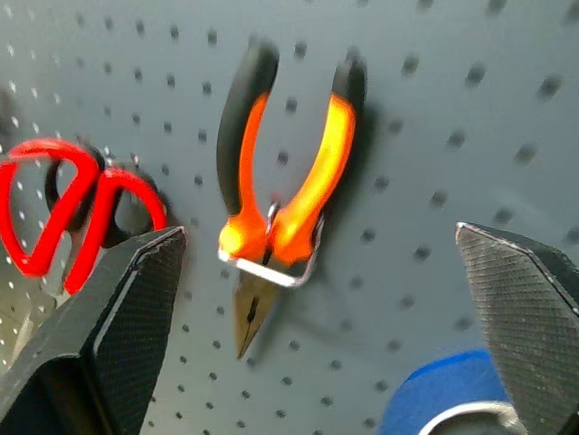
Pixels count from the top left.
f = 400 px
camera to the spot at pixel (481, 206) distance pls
approx. 170 mm
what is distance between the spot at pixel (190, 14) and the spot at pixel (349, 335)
approx. 189 mm
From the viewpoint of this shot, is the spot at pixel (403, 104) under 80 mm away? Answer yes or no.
no
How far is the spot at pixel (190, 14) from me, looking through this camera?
approx. 207 mm
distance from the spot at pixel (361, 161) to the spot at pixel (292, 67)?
approx. 56 mm
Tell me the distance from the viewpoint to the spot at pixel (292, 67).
approx. 190 mm
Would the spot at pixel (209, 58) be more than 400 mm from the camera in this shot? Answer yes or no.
no
